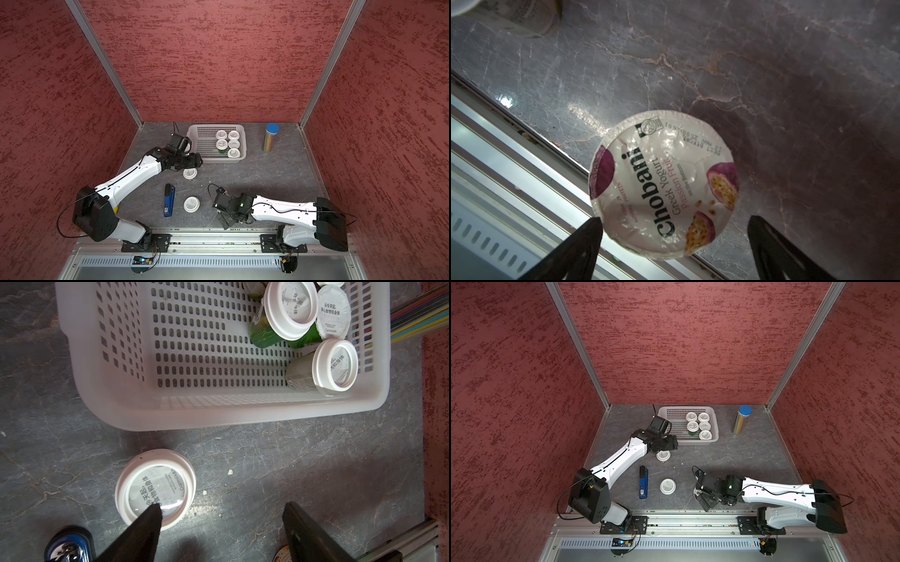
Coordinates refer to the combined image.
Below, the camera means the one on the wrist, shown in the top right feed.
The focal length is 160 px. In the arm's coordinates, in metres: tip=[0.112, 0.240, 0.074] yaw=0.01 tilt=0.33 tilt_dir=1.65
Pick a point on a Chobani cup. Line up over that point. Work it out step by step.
Chobani cup: pixel (662, 184)
Spot straight below the gripper: (673, 226)
Gap right in the image ≈ -0.006 m
Gap up in the image ≈ 0.025 m
Image right, in the arm's axes = (cos(yaw), sin(yaw)) = (cos(0.01), sin(0.01)) = (1.000, 0.010)
Image up, in the arm's axes = (-sin(yaw), cos(yaw)) = (-0.010, 1.000)
Move = gap right × image right + gap up × image up = -0.006 × (1.000, 0.010) + 0.025 × (-0.010, 1.000) = (-0.006, 0.025) m
Target = tip + move = (0.112, 0.240) + (-0.006, 0.025) = (0.106, 0.265) m
Length of the move = √((-0.006)² + 0.025²) = 0.026 m
Already lined up (within 0.02 m)? 0.026 ≥ 0.02, so no
